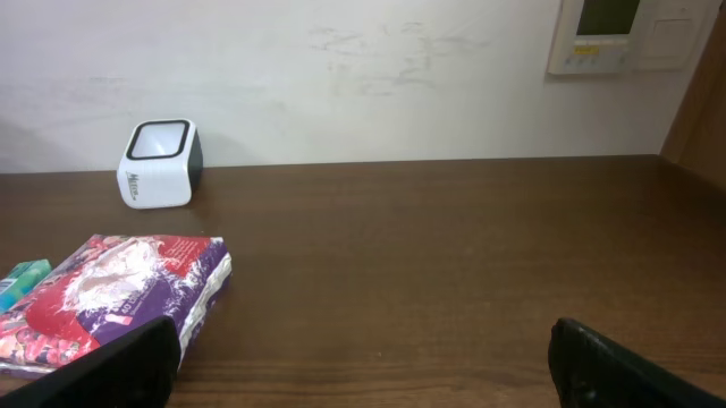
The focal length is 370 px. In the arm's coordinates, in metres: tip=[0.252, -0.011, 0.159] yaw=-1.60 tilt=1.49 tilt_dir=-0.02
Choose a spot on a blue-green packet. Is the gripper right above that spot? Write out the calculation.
Blue-green packet: pixel (28, 272)
Going straight down, the gripper lands: below the image
Gap right in the image ≈ -0.280 m
Gap up in the image ≈ 0.168 m
Image right, in the arm's axes = (cos(yaw), sin(yaw)) = (cos(-1.60), sin(-1.60)) = (-0.029, -1.000)
Image up, in the arm's axes = (-sin(yaw), cos(yaw)) = (1.000, -0.029)
Move = gap right × image right + gap up × image up = -0.280 × (-0.029, -1.000) + 0.168 × (1.000, -0.029) = (0.176, 0.275) m
Goal = tip + move = (0.252, -0.011) + (0.176, 0.275) = (0.428, 0.264) m
Distance to move = √(0.176² + 0.275²) = 0.326 m
Lined up (within 0.02 m)? 0.326 ≥ 0.02, so no
